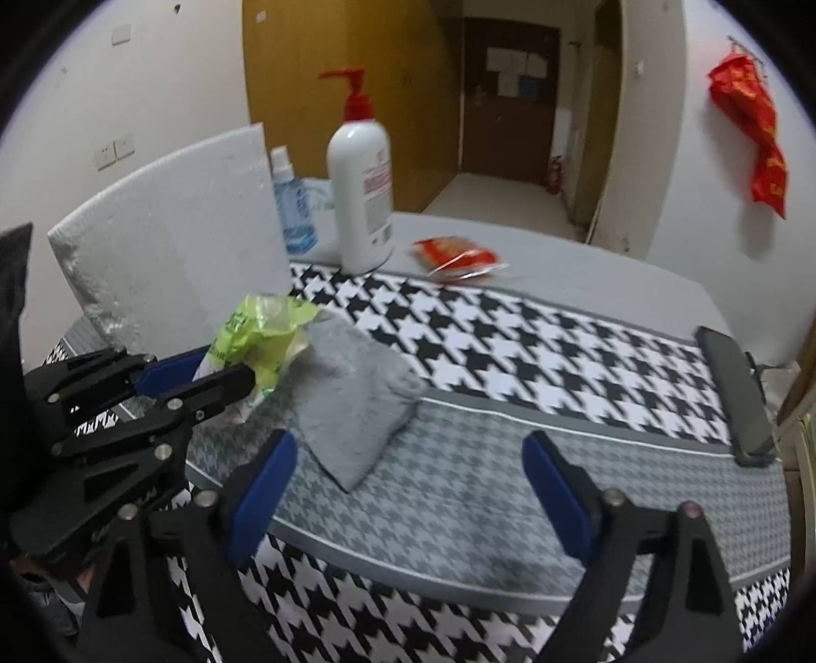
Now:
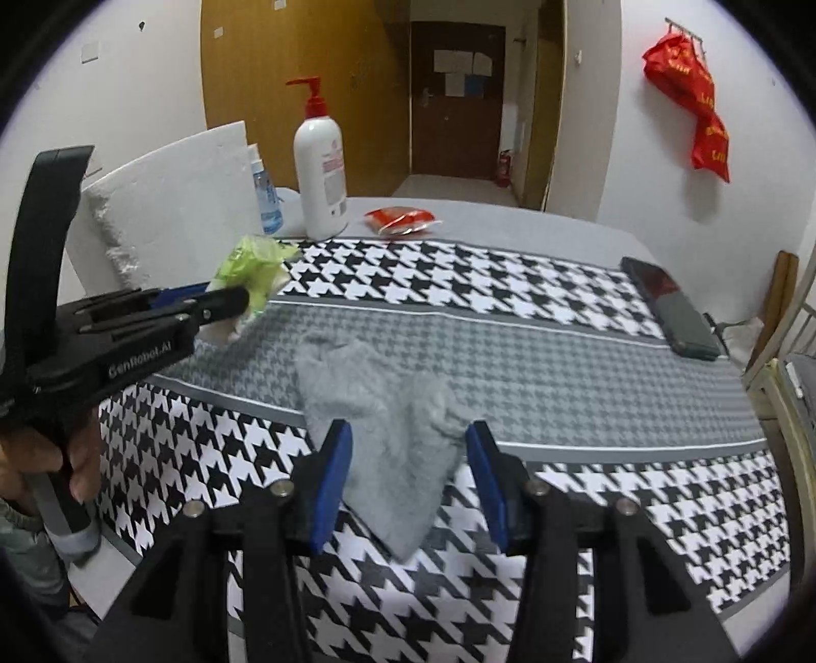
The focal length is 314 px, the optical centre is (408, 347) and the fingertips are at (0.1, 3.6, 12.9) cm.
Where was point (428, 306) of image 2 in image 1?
[485, 399]
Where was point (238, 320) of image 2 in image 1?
[243, 403]
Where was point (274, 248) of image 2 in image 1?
[286, 310]
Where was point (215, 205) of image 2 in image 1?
[222, 237]
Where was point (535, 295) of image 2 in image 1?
[608, 385]
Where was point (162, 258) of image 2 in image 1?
[155, 311]
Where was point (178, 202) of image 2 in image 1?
[172, 239]
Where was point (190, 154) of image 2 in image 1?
[189, 172]
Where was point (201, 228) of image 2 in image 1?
[203, 269]
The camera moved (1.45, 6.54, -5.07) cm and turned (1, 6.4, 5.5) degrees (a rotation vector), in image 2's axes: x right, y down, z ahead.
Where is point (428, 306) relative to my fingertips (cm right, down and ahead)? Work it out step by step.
Same point in image 1: (485, 399)
Lens distortion: small
With the camera's turn undone = (485, 399) rotated by (-1, -6.4, -5.5) degrees = (454, 398)
Shift in y = 398 − 306 = 92 px
Pixels from centre = 398 − 347 = 51 px
Depth = (focal length × move down − pixels from centre × move ahead) ÷ shift = (314 × 6.54 − 51 × (-5.07)) ÷ 92 = (2053.56 − (-258.57)) ÷ 92 = 2312.13 ÷ 92 = 25.1 cm
Right of the camera = (x − centre x) × depth ÷ focal length = (428 − 408) × 25.1 ÷ 314 = 1.6 cm
Down from the camera = (y − centre y) × depth ÷ focal length = (306 − 347) × 25.1 ÷ 314 = -3.3 cm
From the fingertips = (right, down, depth) − fingertips = (1.6, -3.3, 25.1) − (0.1, 3.6, 12.9) = (1.5, -6.9, 12.2) cm
If I closed now, would that point be between the fingertips? no
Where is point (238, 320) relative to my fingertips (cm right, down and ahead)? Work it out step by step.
Same point in image 1: (243, 403)
Lens distortion: too large to triangulate
Depth ≈ 18.0 cm
Right of the camera ≈ -10.9 cm
Down from the camera ≈ -1.7 cm
From the fingertips = (right, down, depth) − fingertips = (-10.9, -1.7, 18.0) − (0.1, 3.6, 12.9) = (-11.0, -5.3, 5.1) cm
If I closed now, would that point be between the fingertips? no
